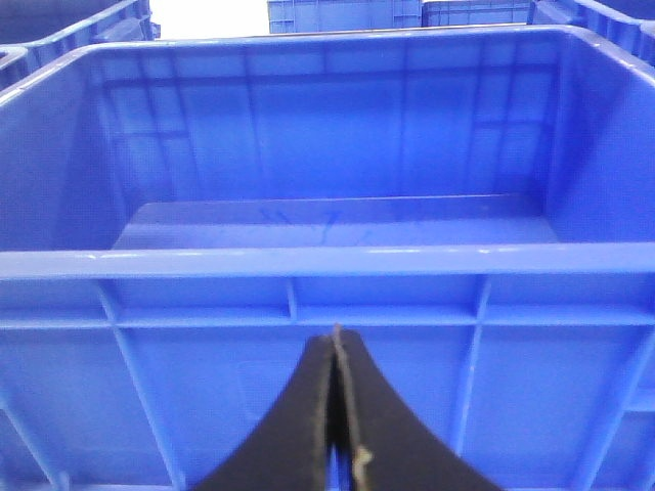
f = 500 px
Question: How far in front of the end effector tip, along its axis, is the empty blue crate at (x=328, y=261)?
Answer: Estimated 6.1 centimetres.

